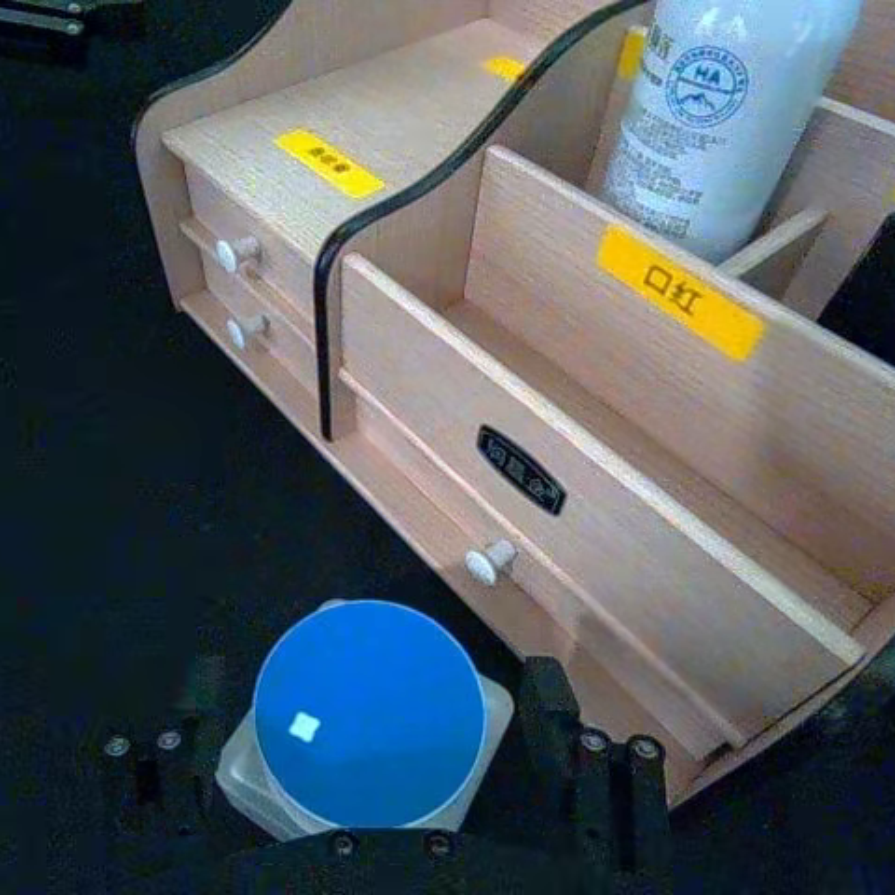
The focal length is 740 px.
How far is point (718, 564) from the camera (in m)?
0.15
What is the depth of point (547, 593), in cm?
22.4
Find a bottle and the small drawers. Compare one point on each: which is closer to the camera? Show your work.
Bottle: pixel (728, 112), depth ≈ 17.5 cm
Small drawers: pixel (495, 562), depth ≈ 22.5 cm
Depths: 17.5 < 22.5
Answer: bottle
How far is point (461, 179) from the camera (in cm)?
22.8
